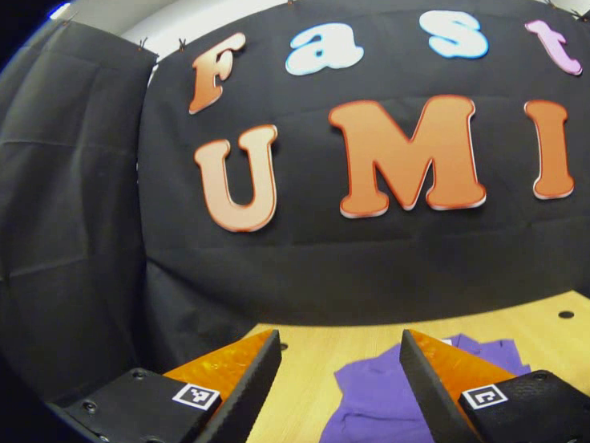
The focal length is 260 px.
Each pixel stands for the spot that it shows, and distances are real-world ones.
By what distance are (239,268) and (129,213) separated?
523 mm

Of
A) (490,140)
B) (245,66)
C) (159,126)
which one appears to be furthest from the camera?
(159,126)

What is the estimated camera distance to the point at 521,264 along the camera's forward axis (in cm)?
51.7

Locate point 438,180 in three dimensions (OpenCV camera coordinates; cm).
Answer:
(35.6, -11.9, 56.6)

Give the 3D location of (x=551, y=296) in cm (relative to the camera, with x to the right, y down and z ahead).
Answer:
(81.7, 28.7, 48.1)

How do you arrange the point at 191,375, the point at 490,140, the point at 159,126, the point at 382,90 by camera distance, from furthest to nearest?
the point at 159,126 → the point at 382,90 → the point at 490,140 → the point at 191,375

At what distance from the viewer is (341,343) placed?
0.648 m

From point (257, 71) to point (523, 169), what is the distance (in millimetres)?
872

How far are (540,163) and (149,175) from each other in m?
1.336

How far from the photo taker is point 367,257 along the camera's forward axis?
692 millimetres

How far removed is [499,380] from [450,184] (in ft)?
1.993

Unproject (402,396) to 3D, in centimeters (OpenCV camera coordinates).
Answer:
(18.5, 38.5, 35.0)

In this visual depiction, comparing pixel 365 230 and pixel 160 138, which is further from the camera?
pixel 160 138

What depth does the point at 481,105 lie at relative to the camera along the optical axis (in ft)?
1.546

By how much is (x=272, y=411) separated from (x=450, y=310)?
599 millimetres

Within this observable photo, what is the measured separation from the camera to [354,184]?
65.7cm

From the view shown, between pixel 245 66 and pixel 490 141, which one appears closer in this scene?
pixel 490 141

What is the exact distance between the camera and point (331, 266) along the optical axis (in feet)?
2.411

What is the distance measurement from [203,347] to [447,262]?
0.976 metres

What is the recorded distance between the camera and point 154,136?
2.933 ft

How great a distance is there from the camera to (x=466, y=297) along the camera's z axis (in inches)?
24.04

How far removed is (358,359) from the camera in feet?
1.790
